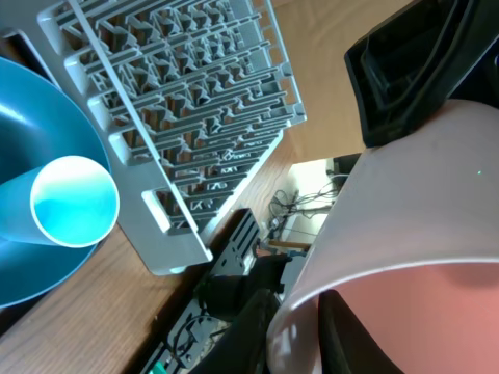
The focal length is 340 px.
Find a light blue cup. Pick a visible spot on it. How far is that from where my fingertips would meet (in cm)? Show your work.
Where the fingertips would meet: at (290, 307), depth ≈ 9.5 cm
Light blue cup: at (52, 208), depth ≈ 31.7 cm
Ahead = object depth - fingertip depth = 31.7 - 9.5 = 22.2 cm
Right of the fingertips ≈ -22.7 cm
Down from the fingertips ≈ -1.4 cm
Total distance = √(ahead² + right² + down²) = √(22.2² + (-22.7)² + (-1.4)²) = 31.8 cm
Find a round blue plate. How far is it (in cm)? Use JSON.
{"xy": [24, 126], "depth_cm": 31.9}
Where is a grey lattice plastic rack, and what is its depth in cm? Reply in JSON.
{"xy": [169, 67], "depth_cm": 50.1}
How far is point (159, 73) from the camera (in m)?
0.496
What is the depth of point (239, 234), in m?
0.620
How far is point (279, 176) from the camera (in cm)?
86.3
